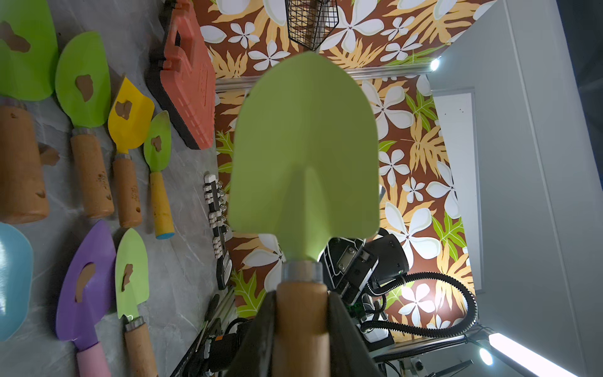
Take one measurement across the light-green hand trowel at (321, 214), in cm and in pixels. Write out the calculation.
Real span ≈ 6.9 cm
Opposite edges: (228, 214), (378, 214)
Span in the image = 378 - 228 = 150 px
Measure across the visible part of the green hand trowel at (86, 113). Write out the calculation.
Real span ≈ 17.9 cm
Opposite edges: (77, 35), (98, 217)
Span in the image = √((98 - 77)² + (217 - 35)²) = 183 px
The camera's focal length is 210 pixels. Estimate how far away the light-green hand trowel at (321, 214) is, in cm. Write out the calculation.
Depth = focal length · real span / span in the image = 210 · 6.9 / 150 = 9.7 cm
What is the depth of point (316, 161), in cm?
10.4
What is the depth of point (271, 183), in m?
0.10
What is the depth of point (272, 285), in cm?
78.6
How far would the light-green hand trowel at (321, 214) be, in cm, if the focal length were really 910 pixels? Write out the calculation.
Depth = focal length · real span / span in the image = 910 · 6.9 / 150 = 41.9 cm
